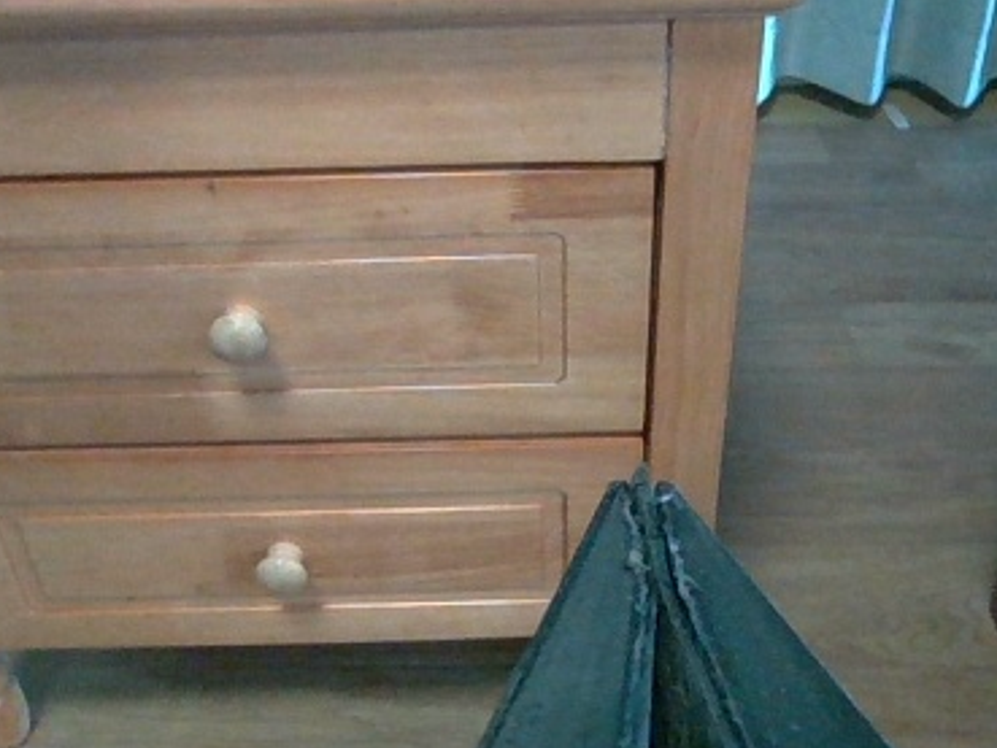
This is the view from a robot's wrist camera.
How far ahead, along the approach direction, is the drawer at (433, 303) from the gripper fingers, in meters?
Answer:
0.340 meters.
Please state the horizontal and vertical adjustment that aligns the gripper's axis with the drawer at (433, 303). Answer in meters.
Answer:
0.052 meters to the left / 0.189 meters down.
